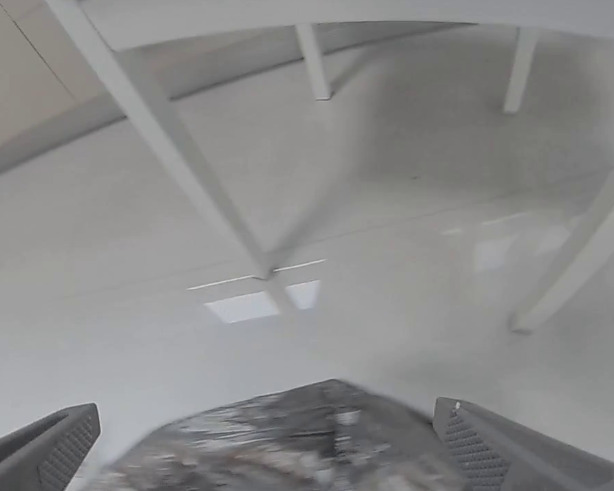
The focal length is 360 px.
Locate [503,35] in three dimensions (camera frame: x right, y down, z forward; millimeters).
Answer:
(431, -438, 643)

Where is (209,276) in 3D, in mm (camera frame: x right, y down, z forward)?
(-142, 45, 507)

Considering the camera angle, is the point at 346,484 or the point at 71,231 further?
the point at 71,231

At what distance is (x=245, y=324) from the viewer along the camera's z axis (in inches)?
18.11

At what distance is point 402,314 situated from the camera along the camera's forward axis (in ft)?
1.403

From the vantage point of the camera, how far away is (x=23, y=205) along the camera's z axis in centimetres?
70.1

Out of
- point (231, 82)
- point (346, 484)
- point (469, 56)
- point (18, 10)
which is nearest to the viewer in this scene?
point (346, 484)

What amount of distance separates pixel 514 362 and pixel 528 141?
1.130 feet

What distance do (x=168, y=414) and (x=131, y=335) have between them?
134mm

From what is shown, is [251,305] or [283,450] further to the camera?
[251,305]

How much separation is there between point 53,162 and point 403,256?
2.812ft

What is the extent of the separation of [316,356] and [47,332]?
46.9cm

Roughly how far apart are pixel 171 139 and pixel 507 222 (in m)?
0.430

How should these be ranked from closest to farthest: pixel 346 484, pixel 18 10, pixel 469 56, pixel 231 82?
pixel 346 484, pixel 18 10, pixel 469 56, pixel 231 82

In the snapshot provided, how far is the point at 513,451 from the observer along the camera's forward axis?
0.063 metres

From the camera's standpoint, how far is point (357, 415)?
0.549 feet

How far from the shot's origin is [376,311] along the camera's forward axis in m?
0.436

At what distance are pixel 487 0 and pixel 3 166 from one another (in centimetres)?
117.5

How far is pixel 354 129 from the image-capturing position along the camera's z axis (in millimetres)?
589

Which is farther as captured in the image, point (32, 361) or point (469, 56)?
point (469, 56)

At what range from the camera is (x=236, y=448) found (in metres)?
0.158

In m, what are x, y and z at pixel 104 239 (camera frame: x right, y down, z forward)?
(-0.370, -0.008, 0.587)

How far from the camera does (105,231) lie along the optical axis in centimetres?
59.7
